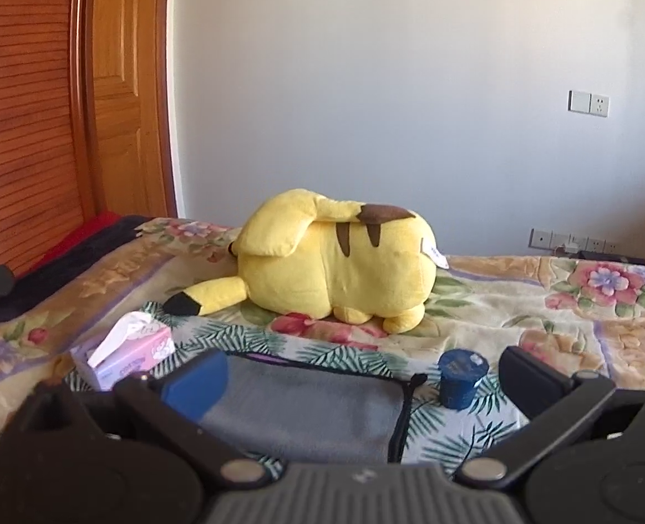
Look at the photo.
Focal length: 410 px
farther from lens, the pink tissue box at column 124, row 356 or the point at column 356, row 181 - the point at column 356, row 181
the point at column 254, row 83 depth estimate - 167.6 centimetres
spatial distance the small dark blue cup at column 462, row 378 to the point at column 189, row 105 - 183.1 centimetres
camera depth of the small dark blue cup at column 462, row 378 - 47.6 centimetres
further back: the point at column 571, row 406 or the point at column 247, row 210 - the point at column 247, row 210
